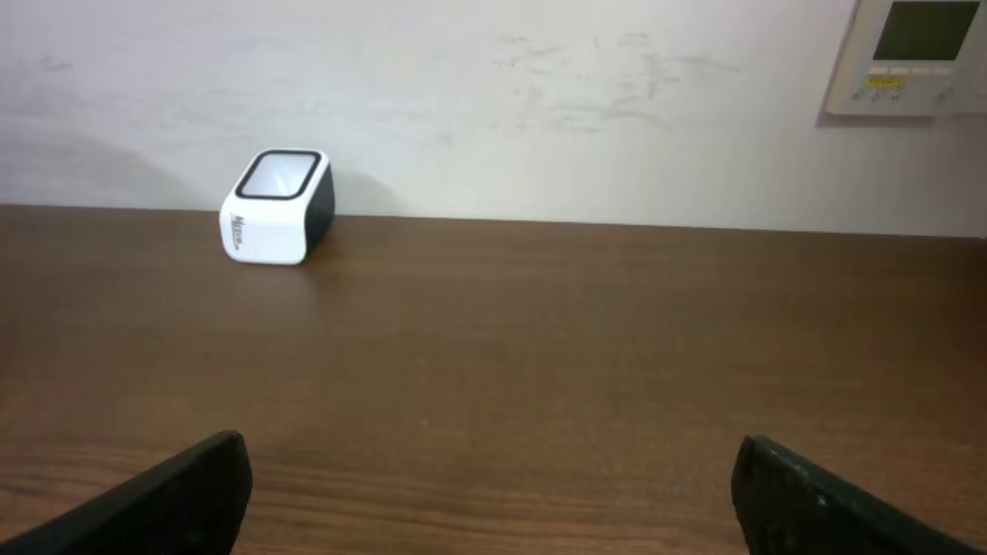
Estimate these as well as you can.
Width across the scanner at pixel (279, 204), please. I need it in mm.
About 118 millimeters
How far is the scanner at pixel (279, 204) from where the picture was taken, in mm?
About 503 millimeters
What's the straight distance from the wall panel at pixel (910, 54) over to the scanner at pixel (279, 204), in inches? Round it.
About 26 inches
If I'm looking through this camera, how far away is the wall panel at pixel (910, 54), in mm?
About 496 millimeters
